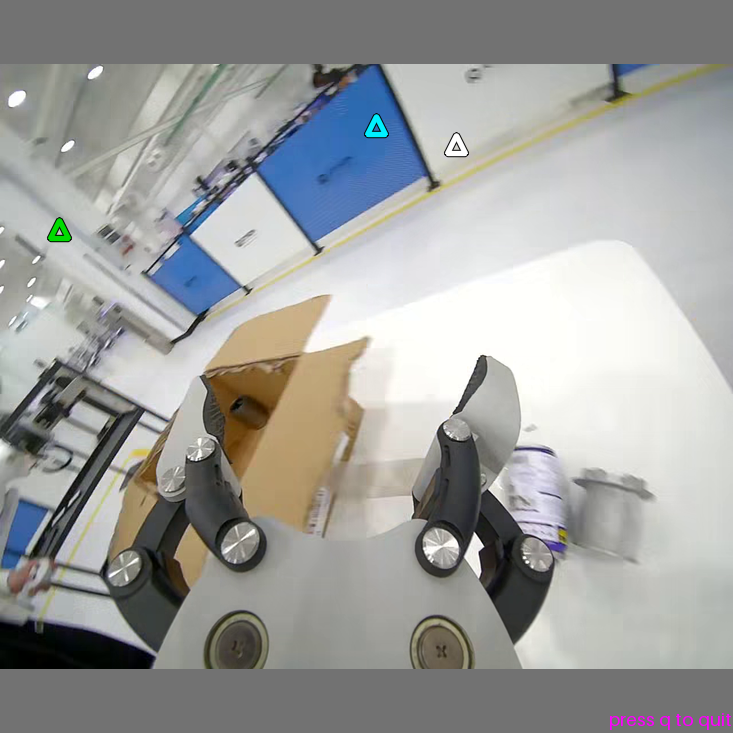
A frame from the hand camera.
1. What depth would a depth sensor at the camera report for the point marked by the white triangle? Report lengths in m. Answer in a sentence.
The distance between the lens and the point marked by the white triangle is 2.3 m.
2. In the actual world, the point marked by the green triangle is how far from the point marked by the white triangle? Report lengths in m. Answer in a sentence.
Measured in 3D, the distance from the point marked by the green triangle to the point marked by the white triangle is 4.6 m.
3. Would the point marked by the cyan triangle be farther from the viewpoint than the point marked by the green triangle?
nope
